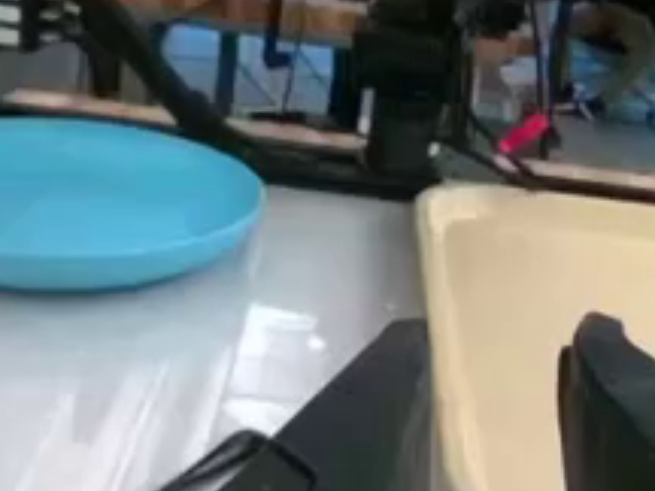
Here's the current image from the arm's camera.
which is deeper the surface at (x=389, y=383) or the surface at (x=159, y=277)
The surface at (x=159, y=277)

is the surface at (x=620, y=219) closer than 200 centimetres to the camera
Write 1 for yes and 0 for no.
1

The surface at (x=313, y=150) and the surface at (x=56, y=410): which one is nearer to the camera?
The surface at (x=56, y=410)

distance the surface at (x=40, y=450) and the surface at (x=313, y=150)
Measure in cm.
44.2 centimetres

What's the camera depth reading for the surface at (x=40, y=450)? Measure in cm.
42.7 centimetres

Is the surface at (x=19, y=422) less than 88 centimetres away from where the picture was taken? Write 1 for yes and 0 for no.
1

